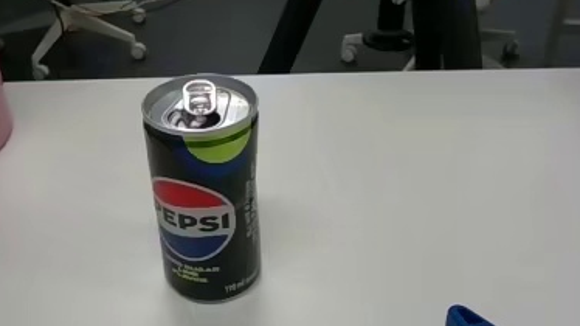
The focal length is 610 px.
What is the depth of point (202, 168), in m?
0.261
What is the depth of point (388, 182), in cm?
38.4
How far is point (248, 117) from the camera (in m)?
0.260
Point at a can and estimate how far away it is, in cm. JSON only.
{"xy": [200, 185], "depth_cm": 26.6}
